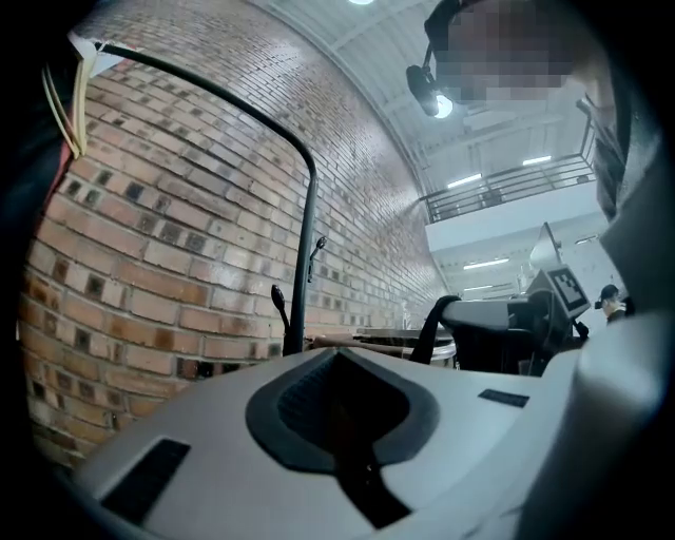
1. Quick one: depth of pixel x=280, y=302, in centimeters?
It's roughly 25cm from the lens.
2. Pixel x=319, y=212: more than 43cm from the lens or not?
yes
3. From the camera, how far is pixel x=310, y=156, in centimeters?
Its depth is about 38cm.
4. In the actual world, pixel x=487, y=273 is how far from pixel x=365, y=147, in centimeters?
554cm or so.
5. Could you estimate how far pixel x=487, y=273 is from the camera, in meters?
4.14m or so.
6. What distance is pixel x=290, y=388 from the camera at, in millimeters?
Maybe 62mm.
